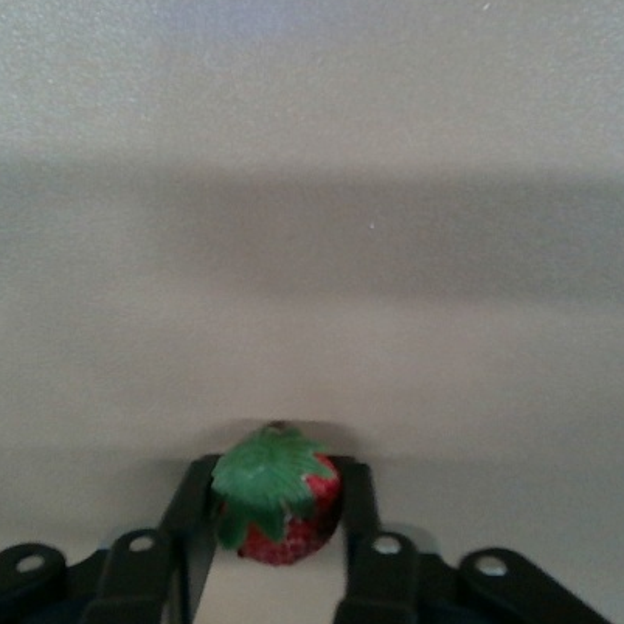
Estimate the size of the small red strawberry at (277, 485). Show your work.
Physical size: about 3.2 cm
Opposite edges: (277, 424), (277, 564)
Size in the image = 564 - 424 = 140 px
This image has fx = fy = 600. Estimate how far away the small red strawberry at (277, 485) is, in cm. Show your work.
Depth = focal length * physical size / size in the image = 600 * 3.2 / 140 = 13.7 cm
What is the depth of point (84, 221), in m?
0.140
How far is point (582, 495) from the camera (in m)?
0.158
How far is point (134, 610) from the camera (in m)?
0.092
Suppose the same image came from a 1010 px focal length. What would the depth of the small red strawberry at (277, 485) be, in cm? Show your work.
Depth = focal length * physical size / size in the image = 1010 * 3.2 / 140 = 23.1 cm
